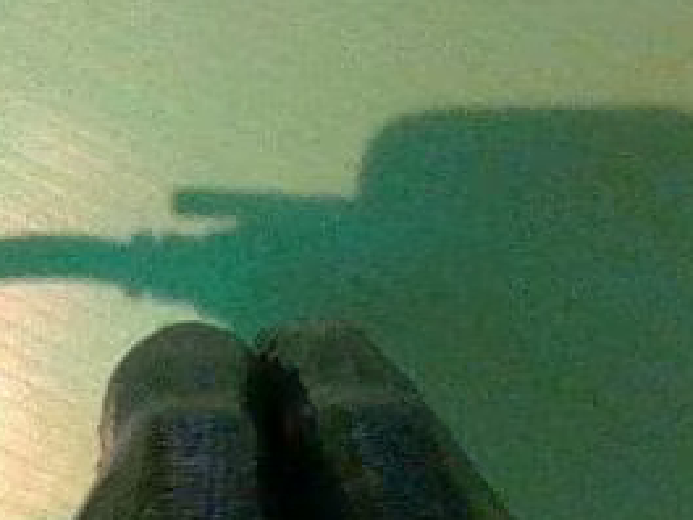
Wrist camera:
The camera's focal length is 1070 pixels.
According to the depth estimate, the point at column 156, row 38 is five inches from the camera.
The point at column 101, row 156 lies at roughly five inches from the camera.
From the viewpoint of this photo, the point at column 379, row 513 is three inches away.
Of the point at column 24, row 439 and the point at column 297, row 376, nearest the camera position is the point at column 297, row 376.
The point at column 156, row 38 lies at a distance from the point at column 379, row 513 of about three inches.
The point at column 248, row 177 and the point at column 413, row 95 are one inch apart.
